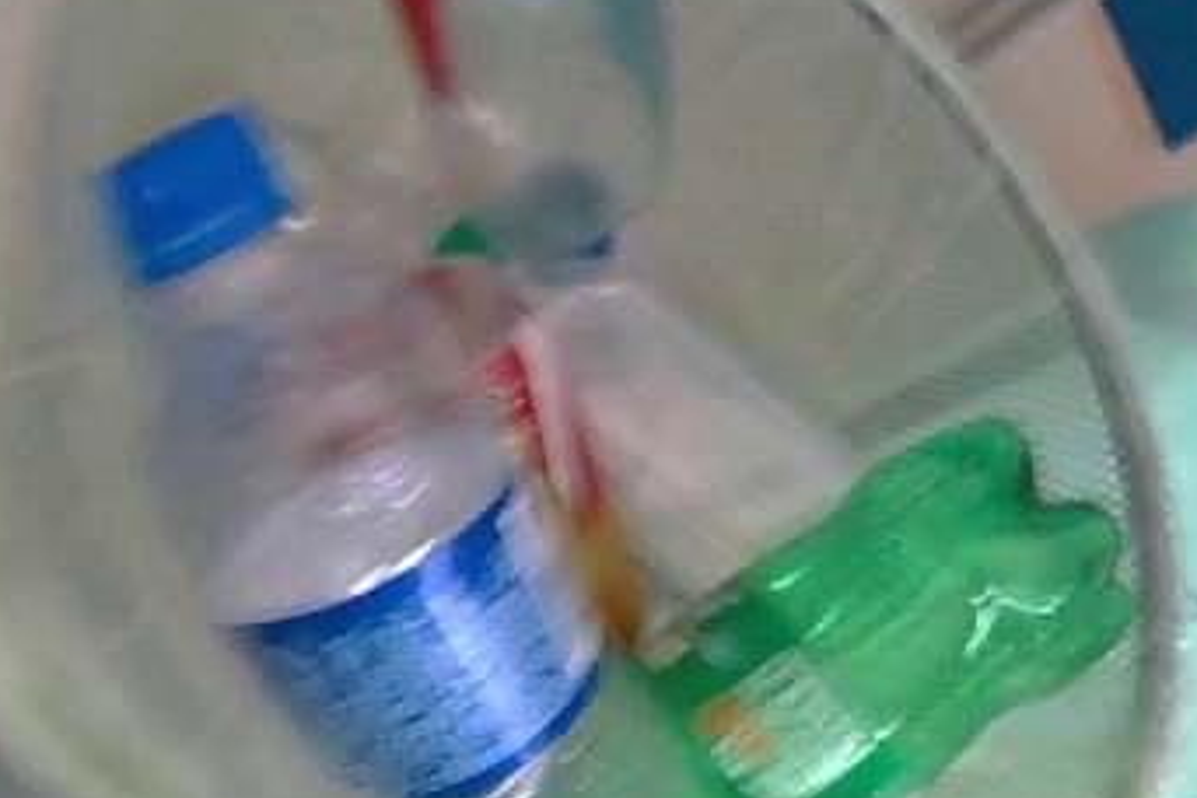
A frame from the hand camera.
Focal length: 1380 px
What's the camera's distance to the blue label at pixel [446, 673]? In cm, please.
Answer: Estimated at 21.7 cm.
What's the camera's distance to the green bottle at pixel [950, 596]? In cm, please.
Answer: Estimated at 28.4 cm.
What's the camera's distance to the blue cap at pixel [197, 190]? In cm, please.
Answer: Estimated at 21.0 cm.
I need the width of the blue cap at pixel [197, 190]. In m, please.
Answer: Roughly 0.020 m.
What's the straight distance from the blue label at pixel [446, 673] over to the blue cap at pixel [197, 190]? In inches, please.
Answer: It comes to 3.3 in.
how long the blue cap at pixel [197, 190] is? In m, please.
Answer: That's around 0.028 m.
